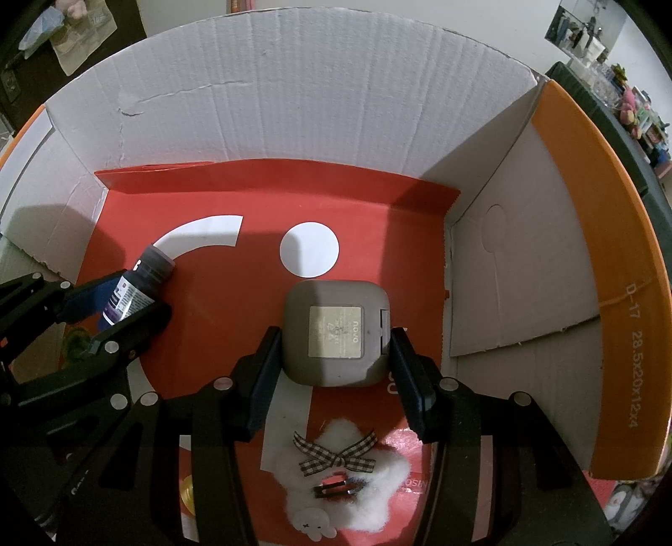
<question>Measure the point at (323,206) to the point at (334,352), straight line. Use cm. No need to be exact. Answer in JSON.</question>
<answer>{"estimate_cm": 9}</answer>
<question>How far apart, point to point, are the point at (371,370) and the point at (338,394) in cm? No need to be exact. Answer in JSON.</question>
<answer>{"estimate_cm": 3}</answer>
<question>Depth estimate for the point at (255,388), please. Use cm. No need to be exact. Answer in JSON.</question>
<answer>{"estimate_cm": 8}</answer>
<question>Does the camera see the point at (323,206) from a shorter distance than the point at (338,394)? Answer in JSON.</question>
<answer>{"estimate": false}</answer>
<question>Give me the range from the camera to the point at (343,175). Use cm. No need to be exact. Answer in JSON.</question>
<answer>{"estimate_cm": 14}</answer>
<question>Measure the straight-line distance from the point at (255,388) to the point at (343,175). Use cm. No need to be exact. Answer in JSON.</question>
<answer>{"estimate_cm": 12}</answer>
<question>What's the camera depth reading for the point at (371,370) in cm? No need to be exact. Answer in JSON.</question>
<answer>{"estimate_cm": 10}</answer>
<question>Estimate the distance between the camera and the point at (334,352). Use cm. No need to be exact. Answer in JSON.</question>
<answer>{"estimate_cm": 10}</answer>
